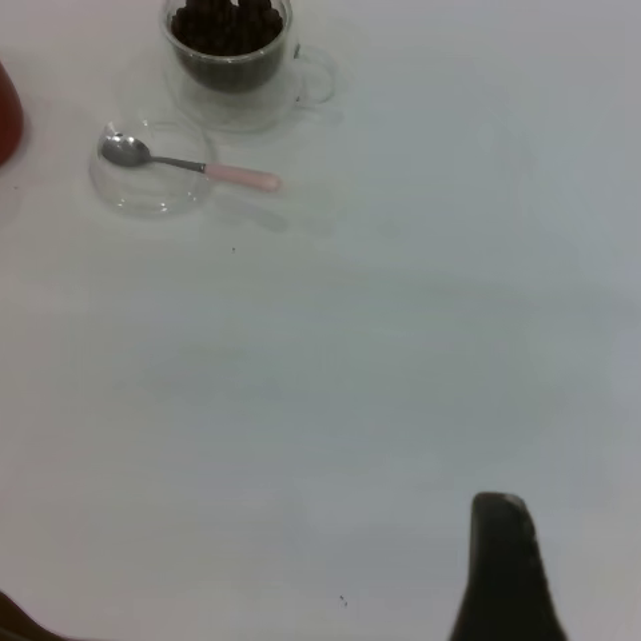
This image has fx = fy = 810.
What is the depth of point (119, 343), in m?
0.510
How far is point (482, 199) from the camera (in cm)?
57.7
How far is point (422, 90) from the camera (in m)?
0.624
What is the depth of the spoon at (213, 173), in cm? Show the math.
Actual span ≈ 12.9 cm
Edge pixels: (100, 145), (278, 189)
Span in pixels = √((278 − 100)² + (189 − 145)²) = 183 px
Depth = focal length × actual span / span in pixels = 810 × 12.9 / 183 = 57.1 cm
